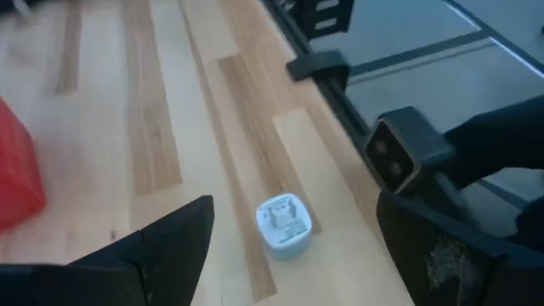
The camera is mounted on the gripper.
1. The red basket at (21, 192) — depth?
Roughly 187 mm.
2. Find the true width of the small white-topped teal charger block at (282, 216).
Somewhere near 29 mm.
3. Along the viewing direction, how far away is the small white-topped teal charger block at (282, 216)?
About 163 mm.
